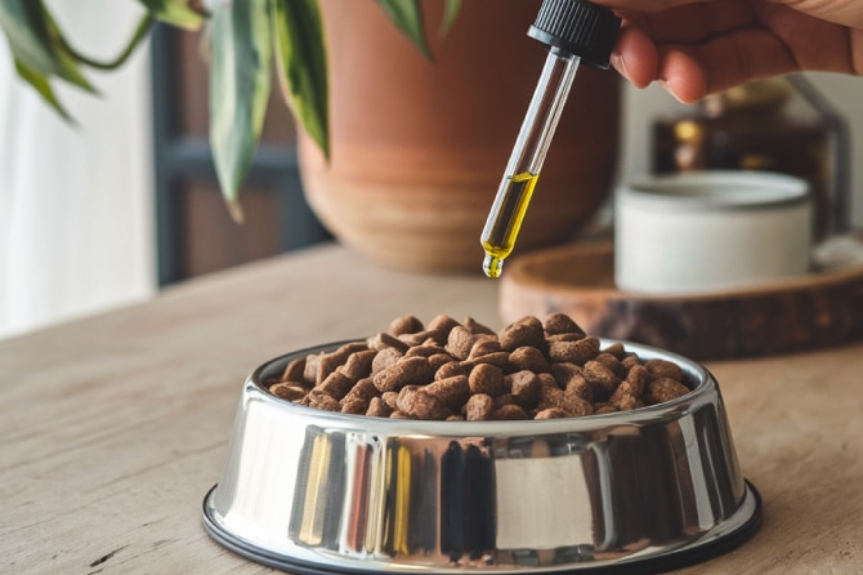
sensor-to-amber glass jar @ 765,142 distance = 1.18 m
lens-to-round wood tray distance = 0.95 m
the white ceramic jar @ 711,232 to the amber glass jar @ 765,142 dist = 0.20 m
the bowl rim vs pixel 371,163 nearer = the bowl rim
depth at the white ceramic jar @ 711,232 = 0.99 m
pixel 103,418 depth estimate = 0.87 m
